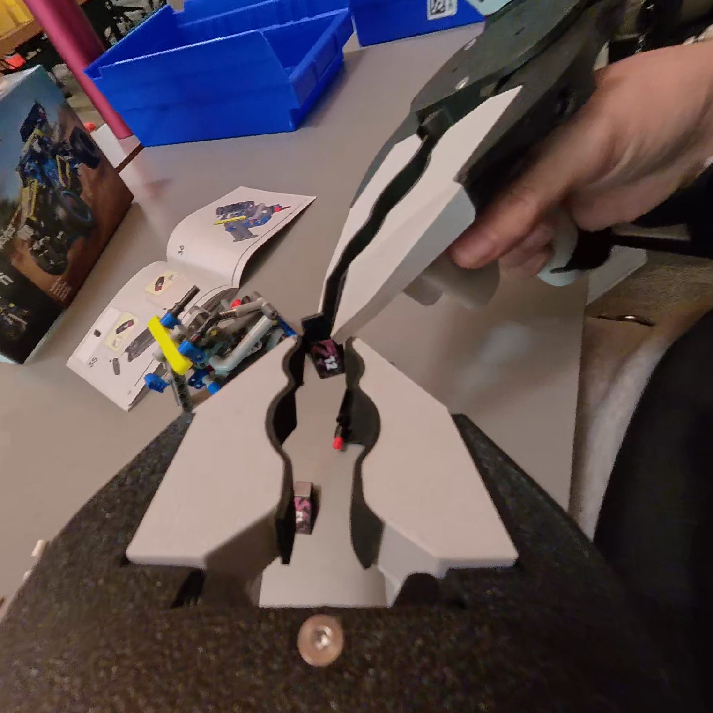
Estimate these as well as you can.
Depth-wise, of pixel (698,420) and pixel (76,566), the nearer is pixel (76,566).
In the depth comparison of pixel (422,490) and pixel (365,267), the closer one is pixel (422,490).
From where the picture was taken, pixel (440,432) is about 9.2 cm away.
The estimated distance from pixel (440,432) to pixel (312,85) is 51.6 cm.
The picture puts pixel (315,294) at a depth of 30.5 cm.
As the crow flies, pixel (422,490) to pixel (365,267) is 8.5 cm.
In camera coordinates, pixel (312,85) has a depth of 47.3 cm.
